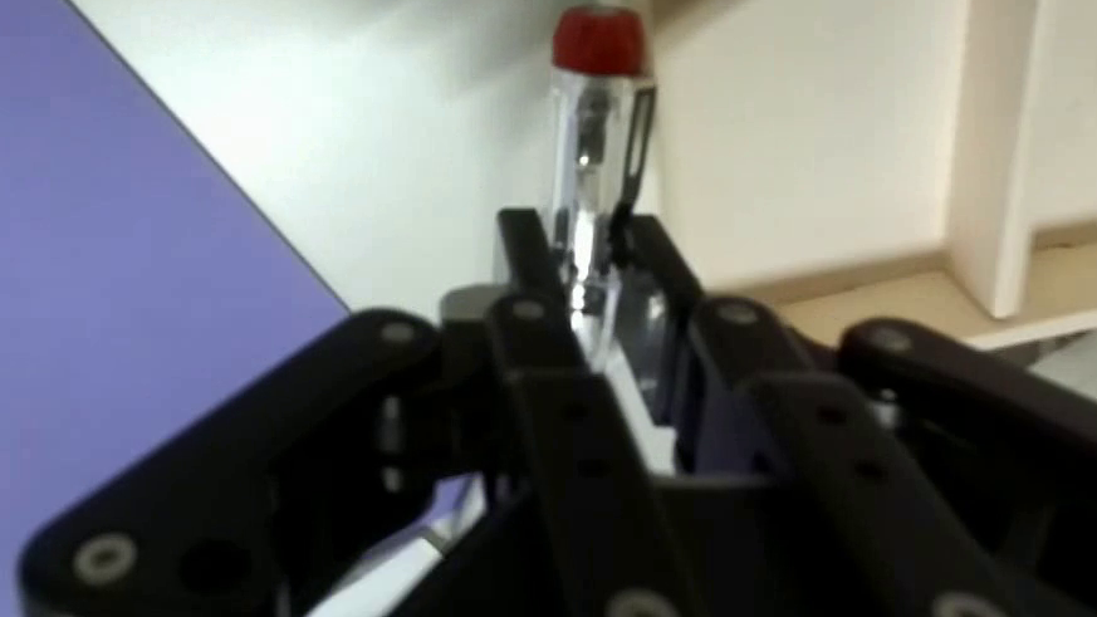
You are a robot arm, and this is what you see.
Edge to edge, how wide is the red cap?
Answer:
0.016 m
